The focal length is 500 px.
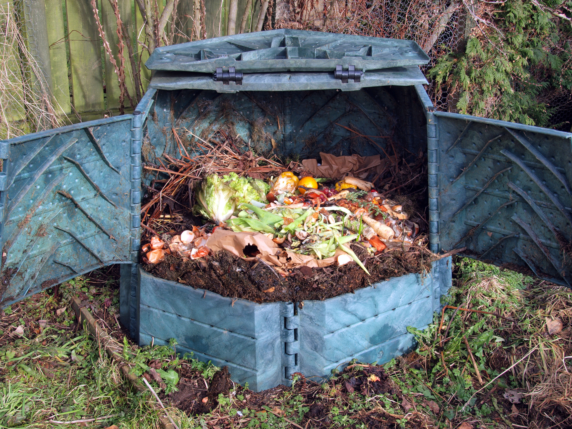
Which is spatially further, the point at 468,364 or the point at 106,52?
the point at 106,52

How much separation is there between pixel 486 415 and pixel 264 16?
4742mm

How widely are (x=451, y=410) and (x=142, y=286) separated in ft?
7.28

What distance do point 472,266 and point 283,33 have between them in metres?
2.71

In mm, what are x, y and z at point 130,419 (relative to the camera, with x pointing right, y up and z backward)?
(-946, -1249, -3071)

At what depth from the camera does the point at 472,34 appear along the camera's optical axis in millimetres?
5153

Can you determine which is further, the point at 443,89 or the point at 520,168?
the point at 443,89

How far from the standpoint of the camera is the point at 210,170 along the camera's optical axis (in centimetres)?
429

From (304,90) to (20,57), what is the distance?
2.48 meters

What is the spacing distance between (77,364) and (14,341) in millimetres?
599

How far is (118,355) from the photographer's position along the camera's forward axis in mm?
3513

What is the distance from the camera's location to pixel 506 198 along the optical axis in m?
3.17

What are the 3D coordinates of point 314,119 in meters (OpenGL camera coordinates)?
(0.28, 0.94, -4.98)

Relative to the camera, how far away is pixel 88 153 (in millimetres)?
3180

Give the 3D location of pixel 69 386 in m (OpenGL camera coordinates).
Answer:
(-1.45, -1.15, -3.37)

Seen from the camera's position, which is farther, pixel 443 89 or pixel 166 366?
pixel 443 89

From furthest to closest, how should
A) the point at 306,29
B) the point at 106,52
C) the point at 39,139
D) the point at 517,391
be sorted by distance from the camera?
the point at 306,29 > the point at 106,52 > the point at 517,391 > the point at 39,139

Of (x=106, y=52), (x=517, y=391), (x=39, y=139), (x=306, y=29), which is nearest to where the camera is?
(x=39, y=139)

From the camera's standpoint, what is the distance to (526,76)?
18.3ft

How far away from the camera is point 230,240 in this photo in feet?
11.1

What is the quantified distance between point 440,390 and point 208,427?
1548mm

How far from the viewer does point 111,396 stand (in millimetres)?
3280

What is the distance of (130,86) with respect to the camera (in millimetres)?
5282
